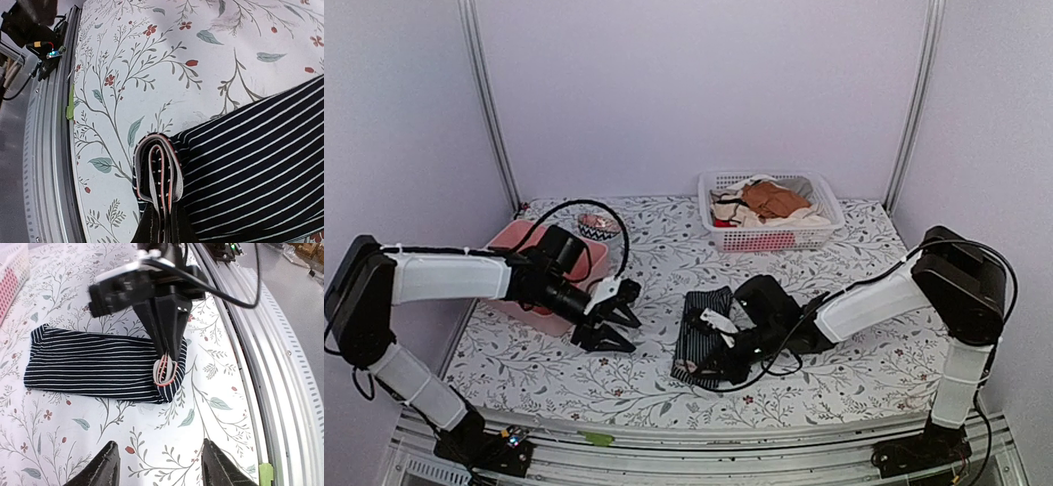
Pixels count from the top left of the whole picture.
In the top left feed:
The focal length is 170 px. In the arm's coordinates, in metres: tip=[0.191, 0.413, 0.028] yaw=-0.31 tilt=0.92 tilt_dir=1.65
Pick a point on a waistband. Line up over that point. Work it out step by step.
Waistband: at (156, 167)
Spot straight below the gripper: (165, 209)
Offset right in the picture ≈ 0.002 m
Offset up in the picture ≈ 0.025 m
Picture right, in the arm's axes = (cos(yaw), sin(yaw)) = (cos(-0.31), sin(-0.31)) = (0.952, -0.305)
Picture up, in the arm's axes = (-sin(yaw), cos(yaw)) = (0.305, 0.952)
Move = offset right · picture right + offset up · picture up = 0.002 · (0.952, -0.305) + 0.025 · (0.305, 0.952) = (0.010, 0.023) m
New position = tip + move = (0.191, 0.413) + (0.010, 0.023) = (0.201, 0.436) m
Length of the move = √(0.010² + 0.023²) = 0.025 m
Already lined up (within 0.02 m)? 0.025 ≥ 0.02, so no
